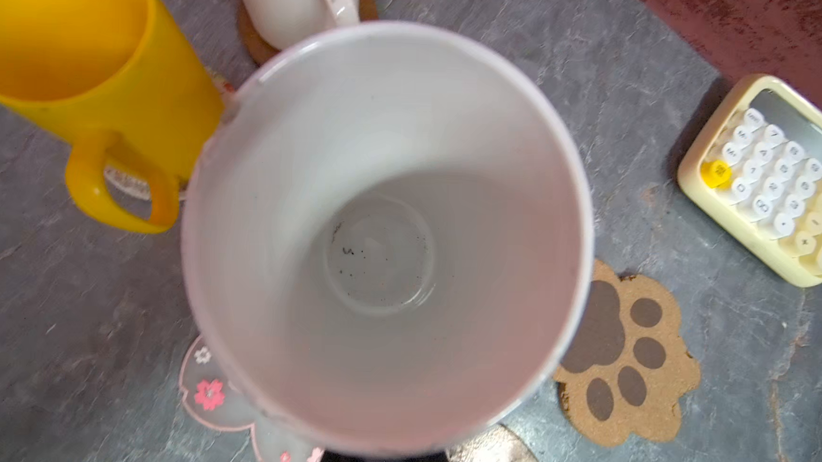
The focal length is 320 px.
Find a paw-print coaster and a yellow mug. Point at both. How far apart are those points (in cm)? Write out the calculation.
Paw-print coaster: pixel (628, 370), depth ≈ 22.4 cm
Yellow mug: pixel (64, 38), depth ≈ 16.2 cm
Difference across the image ≈ 37.9 cm
Depth difference = 22.4 - 16.2 = 6.2 cm
Straight-line distance = sqrt(difference across the image^2 + depth difference^2) = sqrt(37.9^2 + 6.2^2) = 38.4 cm
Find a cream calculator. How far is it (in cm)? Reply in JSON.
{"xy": [761, 167], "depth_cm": 24.6}
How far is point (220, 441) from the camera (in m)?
0.20
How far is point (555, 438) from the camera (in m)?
0.22
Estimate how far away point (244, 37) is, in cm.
24.4
